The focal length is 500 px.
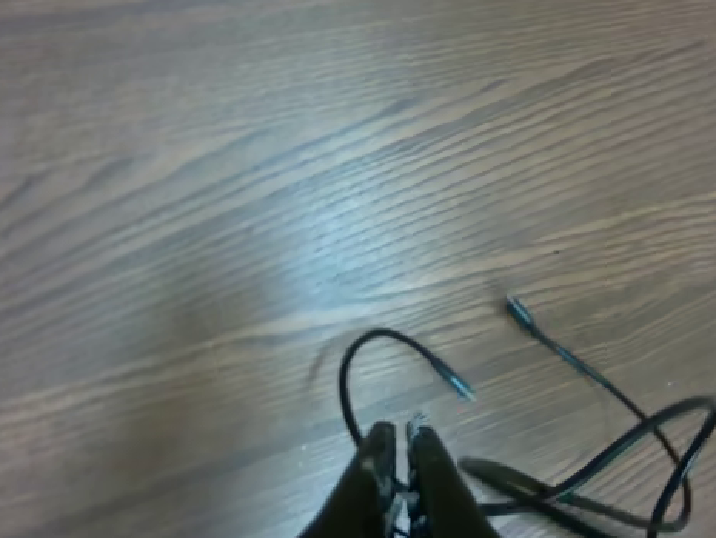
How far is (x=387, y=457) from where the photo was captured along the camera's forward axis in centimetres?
7.8

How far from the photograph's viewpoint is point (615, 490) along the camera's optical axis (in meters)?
0.360

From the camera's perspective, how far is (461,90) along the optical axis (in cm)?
35.0

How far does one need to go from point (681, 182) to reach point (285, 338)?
0.332 m

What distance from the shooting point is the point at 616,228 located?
368 mm

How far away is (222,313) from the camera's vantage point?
31.9 centimetres

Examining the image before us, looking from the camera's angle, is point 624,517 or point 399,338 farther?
point 624,517

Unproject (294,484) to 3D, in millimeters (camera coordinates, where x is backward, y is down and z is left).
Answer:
(-322, 137, 40)

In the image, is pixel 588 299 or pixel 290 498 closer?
pixel 290 498

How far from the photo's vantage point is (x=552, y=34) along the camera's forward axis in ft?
1.196

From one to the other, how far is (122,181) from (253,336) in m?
0.121

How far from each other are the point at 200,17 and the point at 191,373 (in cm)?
22.1

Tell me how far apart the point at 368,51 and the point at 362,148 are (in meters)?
0.067

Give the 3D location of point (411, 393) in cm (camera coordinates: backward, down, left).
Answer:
(-33.7, 8.5, -3.7)

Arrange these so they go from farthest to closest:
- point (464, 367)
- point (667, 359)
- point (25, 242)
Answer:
point (667, 359), point (464, 367), point (25, 242)

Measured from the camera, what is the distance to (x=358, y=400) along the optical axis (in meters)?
0.331

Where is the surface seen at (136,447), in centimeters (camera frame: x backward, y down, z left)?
(-30.8, 10.6, 13.0)

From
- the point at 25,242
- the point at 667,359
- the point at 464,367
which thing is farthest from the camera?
the point at 667,359

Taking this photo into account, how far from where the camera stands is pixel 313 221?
13.01 inches

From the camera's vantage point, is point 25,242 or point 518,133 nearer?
point 25,242

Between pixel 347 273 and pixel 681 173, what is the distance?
284 millimetres

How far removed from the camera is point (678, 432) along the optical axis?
371mm

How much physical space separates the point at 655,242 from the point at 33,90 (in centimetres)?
43.4
